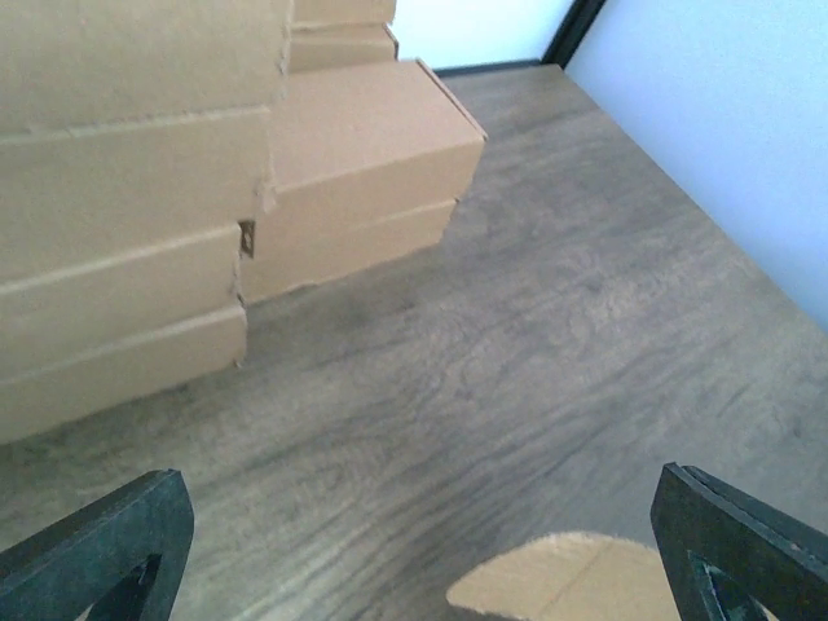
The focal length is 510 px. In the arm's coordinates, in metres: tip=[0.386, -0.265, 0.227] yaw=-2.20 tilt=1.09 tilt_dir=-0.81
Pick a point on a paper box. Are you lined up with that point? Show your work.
Paper box: at (84, 61)
Spot straight below the gripper: (289, 613)
Error right in the picture ≈ -0.096 m
Error up in the picture ≈ 0.110 m
Picture right, in the arm's axes = (cos(yaw), sin(yaw)) = (cos(-2.20), sin(-2.20)) = (-0.589, -0.808)
Picture up, in the arm's axes = (-sin(yaw), cos(yaw)) = (0.808, -0.589)
Move = error right × picture right + error up × picture up = -0.096 × (-0.589, -0.808) + 0.110 × (0.808, -0.589) = (0.145, 0.013) m
New position = tip + move = (0.386, -0.265) + (0.145, 0.013) = (0.531, -0.252) m
Distance to move = √(0.145² + 0.013²) = 0.146 m
Lined up (within 0.02 m)? 0.146 ≥ 0.02, so no
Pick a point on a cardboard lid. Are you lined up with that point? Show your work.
Cardboard lid: at (381, 113)
Spot straight below the gripper: (289, 613)
Error right in the picture ≈ 0.006 m
Error up in the picture ≈ 0.279 m
Picture right, in the arm's axes = (cos(yaw), sin(yaw)) = (cos(-2.20), sin(-2.20)) = (-0.589, -0.808)
Picture up, in the arm's axes = (-sin(yaw), cos(yaw)) = (0.808, -0.589)
Move = error right × picture right + error up × picture up = 0.006 × (-0.589, -0.808) + 0.279 × (0.808, -0.589) = (0.222, -0.169) m
New position = tip + move = (0.386, -0.265) + (0.222, -0.169) = (0.608, -0.434) m
Distance to move = √(0.222² + (-0.169)²) = 0.279 m
Lined up (within 0.02 m)? 0.279 ≥ 0.02, so no
